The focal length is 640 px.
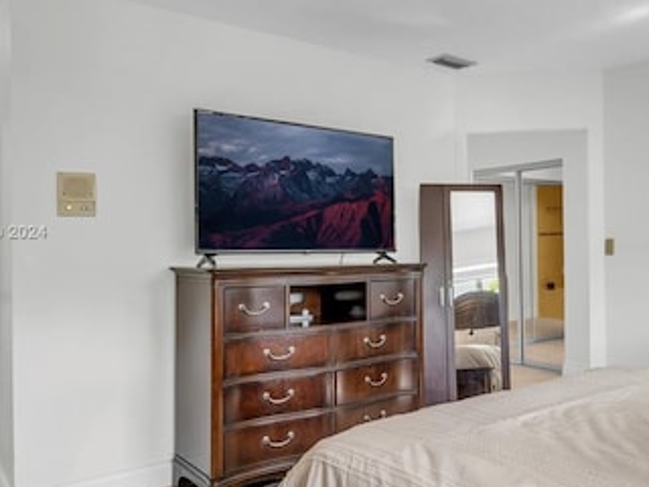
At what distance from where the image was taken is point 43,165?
10.6 ft

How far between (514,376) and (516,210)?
5.06ft

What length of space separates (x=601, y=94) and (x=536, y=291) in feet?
7.43

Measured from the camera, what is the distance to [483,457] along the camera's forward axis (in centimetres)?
150

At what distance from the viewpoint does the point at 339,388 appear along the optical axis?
3.35 metres

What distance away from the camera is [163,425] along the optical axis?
352cm

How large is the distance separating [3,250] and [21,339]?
48 centimetres

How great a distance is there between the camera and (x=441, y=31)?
11.8ft

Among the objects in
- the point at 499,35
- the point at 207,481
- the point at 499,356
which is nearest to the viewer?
the point at 207,481

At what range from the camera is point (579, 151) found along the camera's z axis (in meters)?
4.93

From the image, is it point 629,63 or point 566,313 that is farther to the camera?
point 566,313

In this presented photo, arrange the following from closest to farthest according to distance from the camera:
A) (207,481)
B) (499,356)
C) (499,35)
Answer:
(207,481) → (499,35) → (499,356)

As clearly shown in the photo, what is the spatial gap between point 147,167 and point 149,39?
2.15 ft

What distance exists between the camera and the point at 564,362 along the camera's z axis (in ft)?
17.2

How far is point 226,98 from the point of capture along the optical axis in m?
3.68

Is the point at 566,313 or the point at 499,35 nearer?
the point at 499,35

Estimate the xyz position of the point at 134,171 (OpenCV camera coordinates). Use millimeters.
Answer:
(-931, -368, 3443)

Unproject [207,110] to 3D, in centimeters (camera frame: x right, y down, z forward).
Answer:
(-59, -71, 353)

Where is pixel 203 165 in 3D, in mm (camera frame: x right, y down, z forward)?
(-594, -403, 3422)

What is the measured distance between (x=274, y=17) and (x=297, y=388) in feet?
6.45

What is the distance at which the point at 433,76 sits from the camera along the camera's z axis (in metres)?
4.45

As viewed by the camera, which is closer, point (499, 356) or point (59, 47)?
point (59, 47)

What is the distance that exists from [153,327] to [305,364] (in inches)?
32.3
